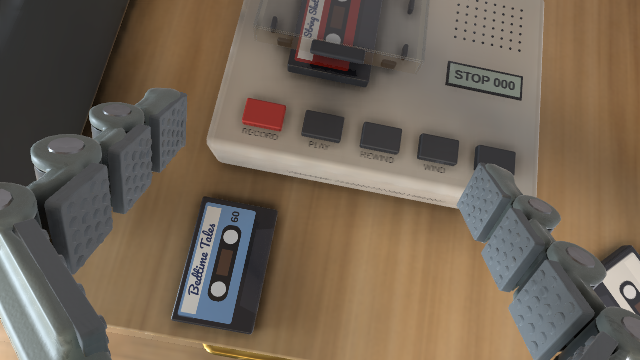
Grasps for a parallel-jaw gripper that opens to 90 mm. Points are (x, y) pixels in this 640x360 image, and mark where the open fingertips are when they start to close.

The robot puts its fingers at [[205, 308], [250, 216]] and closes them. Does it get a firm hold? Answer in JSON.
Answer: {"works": false, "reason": "too_narrow"}

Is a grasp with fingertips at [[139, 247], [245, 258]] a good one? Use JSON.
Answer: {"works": false, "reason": "finger_hits_object"}

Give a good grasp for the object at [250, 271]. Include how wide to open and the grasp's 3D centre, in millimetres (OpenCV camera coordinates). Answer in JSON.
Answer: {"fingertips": [[176, 253], [279, 272]], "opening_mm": 86, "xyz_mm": [-76, 68, 304]}

